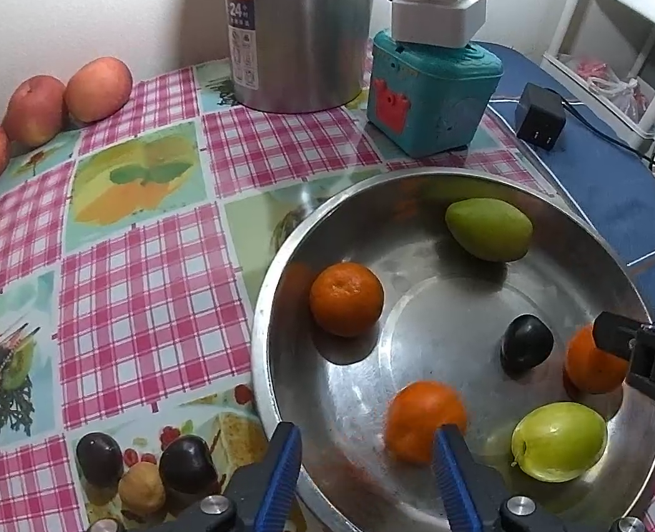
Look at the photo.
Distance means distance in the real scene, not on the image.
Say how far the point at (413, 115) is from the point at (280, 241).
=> about 13.0 cm
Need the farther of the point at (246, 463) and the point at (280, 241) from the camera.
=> the point at (280, 241)
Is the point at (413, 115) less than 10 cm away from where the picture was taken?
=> no
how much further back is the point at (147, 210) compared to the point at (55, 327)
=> about 5.2 cm
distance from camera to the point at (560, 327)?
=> about 20.4 cm
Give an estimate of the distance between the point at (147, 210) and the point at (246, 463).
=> about 18.4 cm
